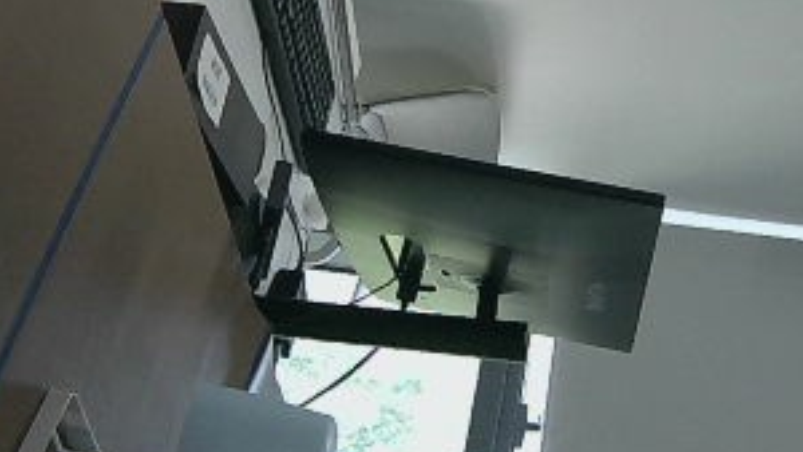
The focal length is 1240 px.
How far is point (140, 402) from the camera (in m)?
0.859
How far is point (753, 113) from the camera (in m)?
2.642
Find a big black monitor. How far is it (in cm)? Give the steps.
Location: (461, 239)
Edge pixels: (329, 215), (645, 274)
Span in the image = √((645 − 329)² + (274 − 215)²) = 321 px
Physical span ≈ 30.9 cm
Distance from the camera = focal length × physical span ÷ span in the image = 1240 × 30.9 ÷ 321 = 119.4 cm
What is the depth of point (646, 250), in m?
1.127
